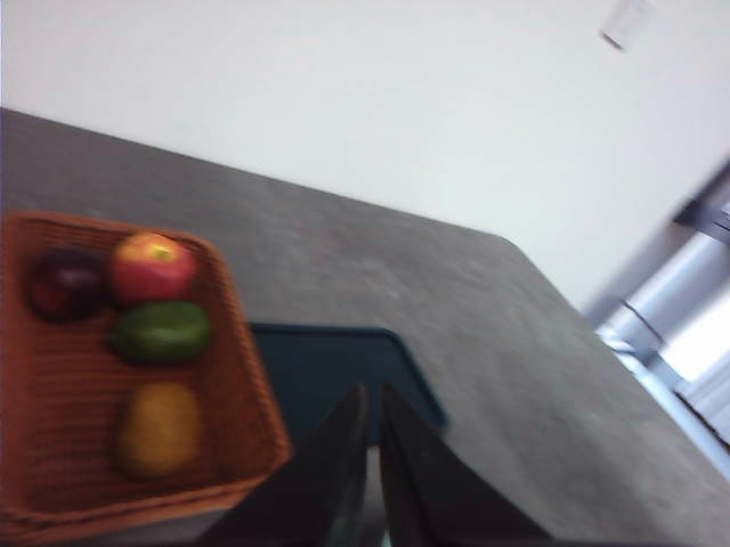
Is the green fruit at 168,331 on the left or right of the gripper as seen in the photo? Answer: left
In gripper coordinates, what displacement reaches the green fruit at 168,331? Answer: 17.3 cm left, then 12.5 cm down, then 28.5 cm forward
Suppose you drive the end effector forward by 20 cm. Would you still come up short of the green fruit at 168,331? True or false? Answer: true
